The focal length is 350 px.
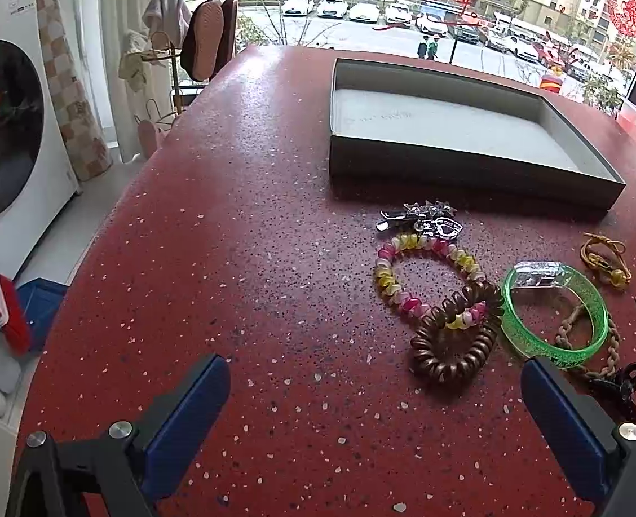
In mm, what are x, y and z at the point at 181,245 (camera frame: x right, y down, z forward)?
(-87, -8, 210)

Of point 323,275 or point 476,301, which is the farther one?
point 323,275

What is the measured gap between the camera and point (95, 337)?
0.163m

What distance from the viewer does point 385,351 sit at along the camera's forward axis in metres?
0.166

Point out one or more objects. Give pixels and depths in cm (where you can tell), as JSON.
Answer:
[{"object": "red speckled table", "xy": [269, 220], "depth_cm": 22.6}, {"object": "overlapping braid", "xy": [612, 349], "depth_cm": 15.1}, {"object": "bangle", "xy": [556, 310]}, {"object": "tray", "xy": [472, 175], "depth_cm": 24.5}]

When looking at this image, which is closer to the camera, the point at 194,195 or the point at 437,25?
the point at 194,195

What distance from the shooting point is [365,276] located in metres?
0.198

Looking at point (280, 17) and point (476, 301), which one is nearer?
point (476, 301)

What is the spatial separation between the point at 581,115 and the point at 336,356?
623mm

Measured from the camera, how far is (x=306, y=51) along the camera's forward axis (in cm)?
49.1

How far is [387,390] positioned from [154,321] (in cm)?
12.6

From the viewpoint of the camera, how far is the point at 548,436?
0.247 feet

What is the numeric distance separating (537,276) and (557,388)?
131 millimetres

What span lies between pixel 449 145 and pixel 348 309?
20.7cm

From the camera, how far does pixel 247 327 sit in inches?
6.82

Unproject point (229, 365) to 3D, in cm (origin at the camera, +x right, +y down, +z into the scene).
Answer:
(-4.4, 5.1, 15.9)

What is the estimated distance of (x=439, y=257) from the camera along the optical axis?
0.209 metres

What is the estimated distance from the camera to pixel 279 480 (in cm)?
12.4
